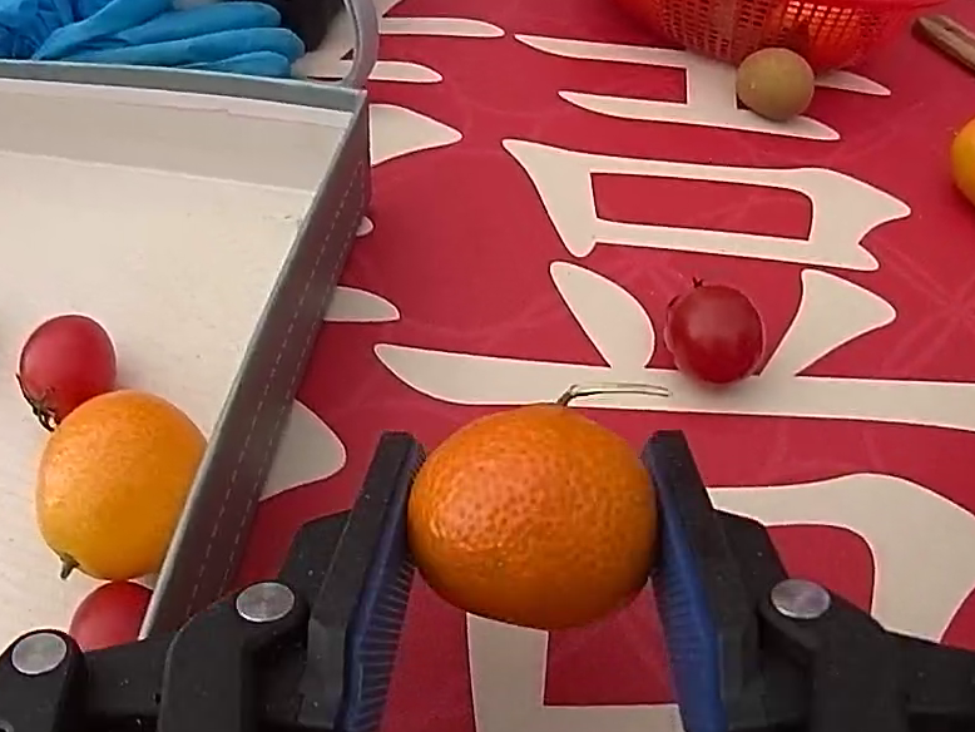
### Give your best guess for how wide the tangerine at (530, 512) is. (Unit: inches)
approx. 1.3 inches

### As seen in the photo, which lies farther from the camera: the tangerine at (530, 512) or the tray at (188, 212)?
the tray

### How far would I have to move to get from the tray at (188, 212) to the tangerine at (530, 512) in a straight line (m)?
approx. 0.154 metres

